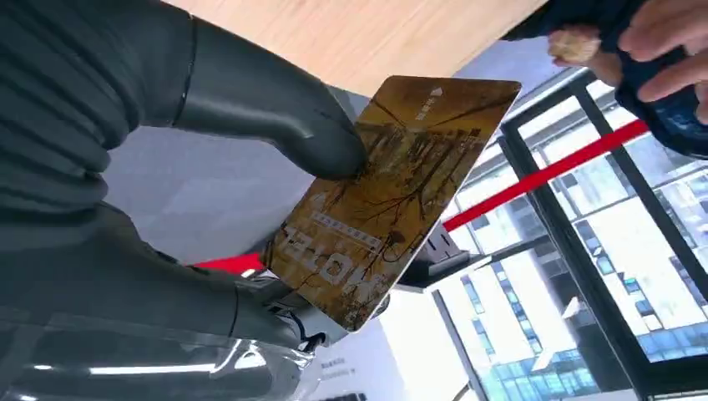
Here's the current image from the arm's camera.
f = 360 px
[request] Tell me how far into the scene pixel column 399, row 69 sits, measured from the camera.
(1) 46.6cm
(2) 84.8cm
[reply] 1
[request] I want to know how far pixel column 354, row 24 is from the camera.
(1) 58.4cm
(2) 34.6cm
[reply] 2
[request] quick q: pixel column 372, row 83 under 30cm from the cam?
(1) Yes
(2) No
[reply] 2
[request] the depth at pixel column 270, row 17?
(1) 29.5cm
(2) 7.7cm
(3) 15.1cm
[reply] 1
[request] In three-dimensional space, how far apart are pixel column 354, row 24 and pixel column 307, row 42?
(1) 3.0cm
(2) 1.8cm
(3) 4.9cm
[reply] 3
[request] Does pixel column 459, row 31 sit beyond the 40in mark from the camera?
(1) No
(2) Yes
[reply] 1
